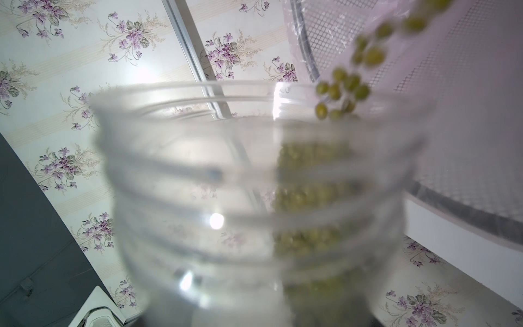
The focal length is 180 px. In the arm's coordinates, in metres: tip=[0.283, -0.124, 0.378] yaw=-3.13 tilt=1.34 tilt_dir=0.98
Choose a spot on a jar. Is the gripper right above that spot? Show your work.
Jar: at (244, 253)
Where the gripper would land: (449, 171)
Error right in the picture ≈ 0.002 m
Error up in the picture ≈ -0.046 m
Picture right, in the arm's axes = (cos(yaw), sin(yaw)) = (cos(-3.13), sin(-3.13)) = (-1.000, -0.012)
Picture up, in the arm's axes = (-sin(yaw), cos(yaw)) = (0.012, -1.000)
Move = error right · picture right + error up · picture up = 0.002 · (-1.000, -0.012) + (-0.046) · (0.012, -1.000) = (-0.003, 0.046) m
Target = tip + move = (0.283, -0.124) + (-0.003, 0.046) = (0.280, -0.078) m
Distance to move = √((-0.003)² + 0.046²) = 0.046 m
Lined up (within 0.02 m)? 0.046 ≥ 0.02, so no
